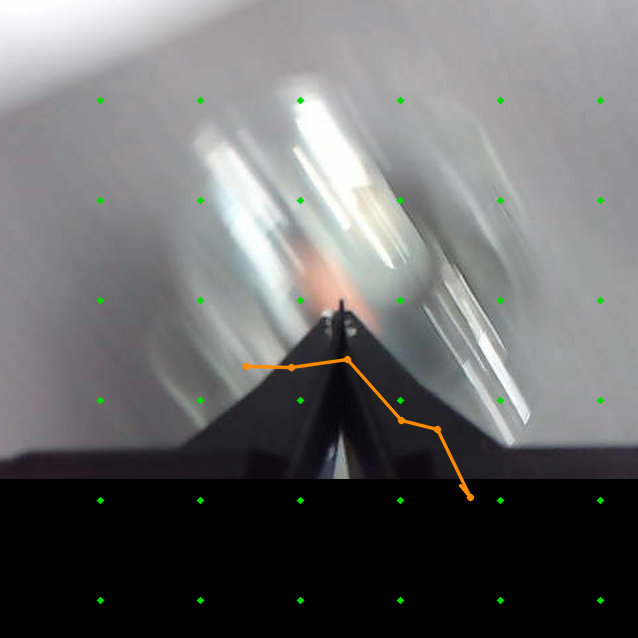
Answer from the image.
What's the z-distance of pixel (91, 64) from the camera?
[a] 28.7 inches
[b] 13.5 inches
[a] 28.7 inches
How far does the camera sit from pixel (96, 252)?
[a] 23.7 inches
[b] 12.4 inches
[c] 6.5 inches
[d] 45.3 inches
[a] 23.7 inches
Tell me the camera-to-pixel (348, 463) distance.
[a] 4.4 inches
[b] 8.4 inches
[a] 4.4 inches
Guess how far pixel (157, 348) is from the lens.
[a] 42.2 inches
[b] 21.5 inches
[b] 21.5 inches
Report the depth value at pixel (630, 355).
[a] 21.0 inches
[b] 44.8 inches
[a] 21.0 inches
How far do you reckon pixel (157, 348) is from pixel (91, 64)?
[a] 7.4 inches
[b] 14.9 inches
[b] 14.9 inches
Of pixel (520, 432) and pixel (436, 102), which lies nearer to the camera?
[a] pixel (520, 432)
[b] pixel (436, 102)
[a] pixel (520, 432)
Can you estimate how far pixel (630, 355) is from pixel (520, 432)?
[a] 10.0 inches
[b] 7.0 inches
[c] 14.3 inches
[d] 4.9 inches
[d] 4.9 inches
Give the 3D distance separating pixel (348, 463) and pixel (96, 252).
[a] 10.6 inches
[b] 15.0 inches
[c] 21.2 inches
[c] 21.2 inches
